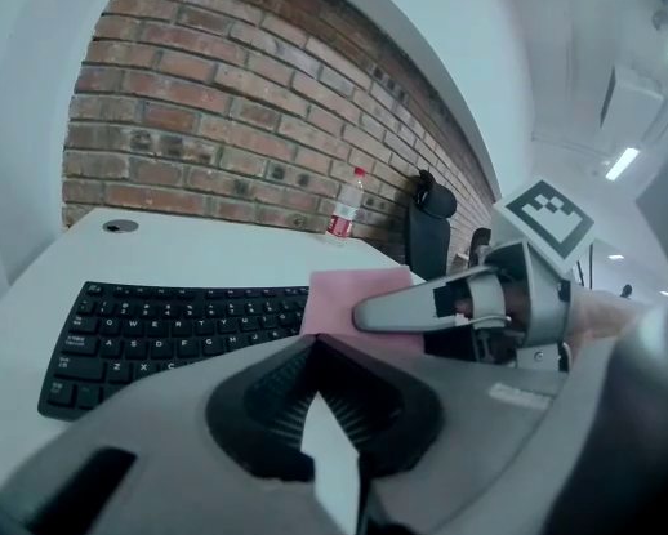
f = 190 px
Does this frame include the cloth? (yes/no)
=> yes
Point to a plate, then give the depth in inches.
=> This photo doesn't show any plate.
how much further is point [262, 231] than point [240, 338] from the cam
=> 12.3 inches
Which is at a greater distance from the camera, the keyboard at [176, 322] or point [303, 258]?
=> point [303, 258]
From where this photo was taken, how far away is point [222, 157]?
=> 13.7 inches
